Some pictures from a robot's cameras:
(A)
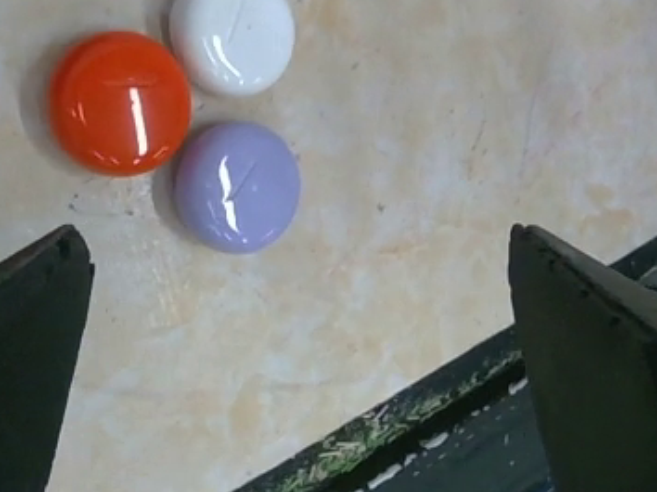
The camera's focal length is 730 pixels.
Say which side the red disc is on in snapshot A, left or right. left
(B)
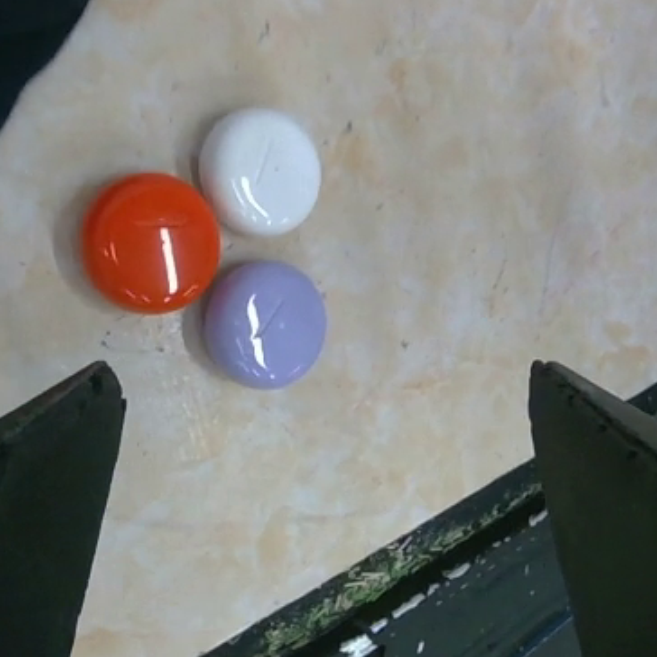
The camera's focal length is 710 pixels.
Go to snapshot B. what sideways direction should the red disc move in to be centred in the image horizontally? right
